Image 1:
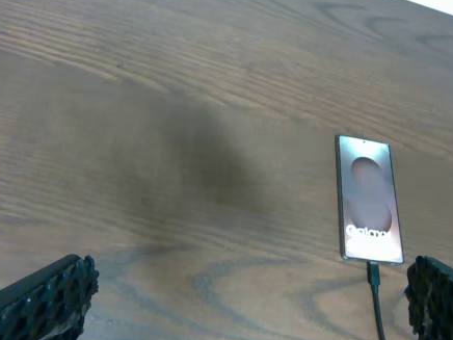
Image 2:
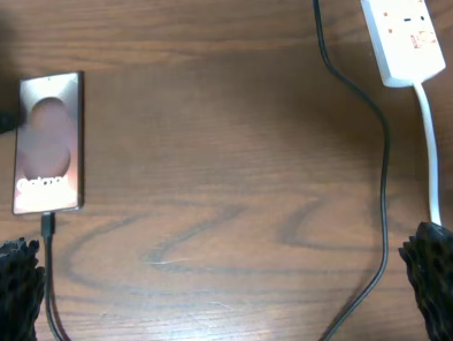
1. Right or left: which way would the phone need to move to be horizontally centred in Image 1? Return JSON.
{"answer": "left"}
